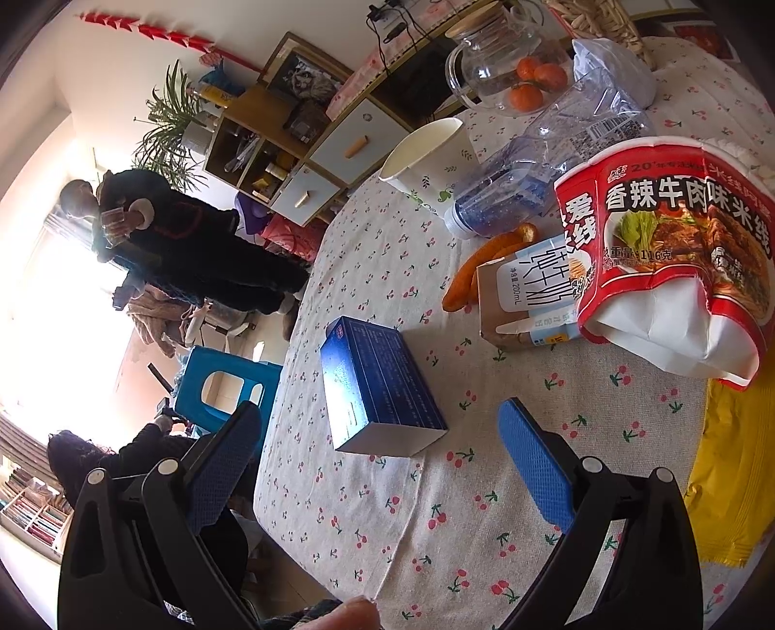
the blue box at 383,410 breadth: 7.3 centimetres
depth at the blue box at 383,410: 17.1 centimetres
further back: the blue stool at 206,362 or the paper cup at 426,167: the blue stool
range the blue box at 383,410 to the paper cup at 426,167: 17.9 centimetres
